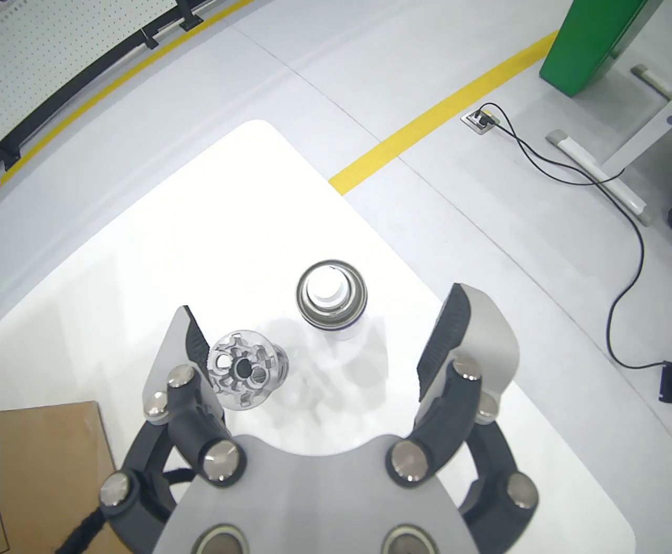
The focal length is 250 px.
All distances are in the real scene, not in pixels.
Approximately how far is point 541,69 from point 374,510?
176.0cm

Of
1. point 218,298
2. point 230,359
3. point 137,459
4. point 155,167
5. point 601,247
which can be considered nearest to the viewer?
point 137,459

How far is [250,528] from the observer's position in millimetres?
49

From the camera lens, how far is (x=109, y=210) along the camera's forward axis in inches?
45.02

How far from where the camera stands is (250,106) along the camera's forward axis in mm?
1220

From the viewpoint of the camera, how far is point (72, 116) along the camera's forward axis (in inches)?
54.33

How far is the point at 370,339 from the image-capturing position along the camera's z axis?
0.23 metres

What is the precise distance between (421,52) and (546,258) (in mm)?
1180

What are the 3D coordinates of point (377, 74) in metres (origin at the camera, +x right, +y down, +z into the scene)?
(0.237, -1.016, 1.186)

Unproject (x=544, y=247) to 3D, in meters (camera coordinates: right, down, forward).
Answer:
(0.765, -0.120, 0.866)

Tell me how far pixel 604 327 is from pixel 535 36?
1.51 m

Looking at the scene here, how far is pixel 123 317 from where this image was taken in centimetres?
26.8

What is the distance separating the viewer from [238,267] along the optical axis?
0.27m

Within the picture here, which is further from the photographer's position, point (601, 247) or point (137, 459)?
point (601, 247)

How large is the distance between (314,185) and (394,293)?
146 millimetres

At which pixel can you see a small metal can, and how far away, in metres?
(332,299), 0.140 metres

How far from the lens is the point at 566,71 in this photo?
971 mm

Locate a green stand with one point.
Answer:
(593, 42)

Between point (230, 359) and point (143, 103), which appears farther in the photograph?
point (143, 103)

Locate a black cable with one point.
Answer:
[505,129]

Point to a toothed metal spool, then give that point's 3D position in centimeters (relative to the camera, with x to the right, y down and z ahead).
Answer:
(247, 369), at (-6.0, 6.5, 18.7)
